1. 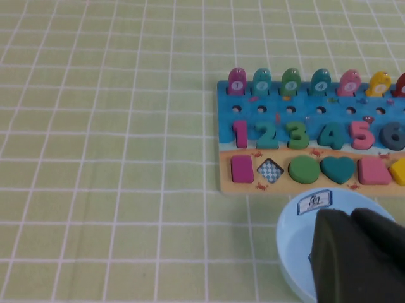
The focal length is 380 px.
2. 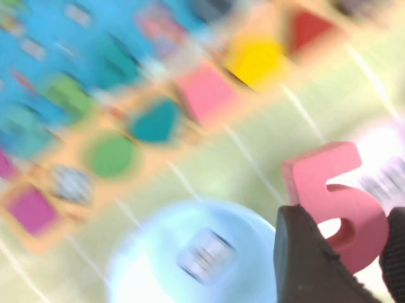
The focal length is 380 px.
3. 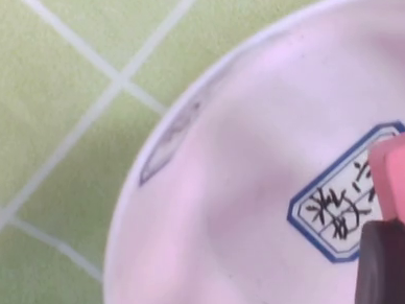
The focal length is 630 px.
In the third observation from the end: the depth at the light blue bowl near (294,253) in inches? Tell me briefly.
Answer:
Depth: 15.2 inches.
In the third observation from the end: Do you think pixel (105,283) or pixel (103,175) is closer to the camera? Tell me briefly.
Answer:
Pixel (105,283) is closest.
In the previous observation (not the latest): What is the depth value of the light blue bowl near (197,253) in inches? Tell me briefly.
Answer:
The light blue bowl near (197,253) sits about 11.4 inches away.
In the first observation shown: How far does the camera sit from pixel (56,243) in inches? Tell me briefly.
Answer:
It's 15.0 inches away.
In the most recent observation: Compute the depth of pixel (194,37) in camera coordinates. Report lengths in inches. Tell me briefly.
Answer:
I'd estimate 6.2 inches.
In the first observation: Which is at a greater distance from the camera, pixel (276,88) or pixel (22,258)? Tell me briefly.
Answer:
Pixel (276,88) lies farther out.
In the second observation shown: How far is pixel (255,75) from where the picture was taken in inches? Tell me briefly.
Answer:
Pixel (255,75) sits about 10.4 inches away.
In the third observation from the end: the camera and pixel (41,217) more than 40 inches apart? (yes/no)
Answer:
no
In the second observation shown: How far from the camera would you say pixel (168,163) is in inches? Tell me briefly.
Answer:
Depth: 11.1 inches.
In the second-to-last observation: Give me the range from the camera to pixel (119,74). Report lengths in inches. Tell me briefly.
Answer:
About 10.5 inches.
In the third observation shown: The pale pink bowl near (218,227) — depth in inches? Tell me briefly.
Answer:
Approximately 6.8 inches.
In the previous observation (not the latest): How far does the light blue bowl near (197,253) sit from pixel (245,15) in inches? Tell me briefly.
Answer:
Roughly 6.9 inches.
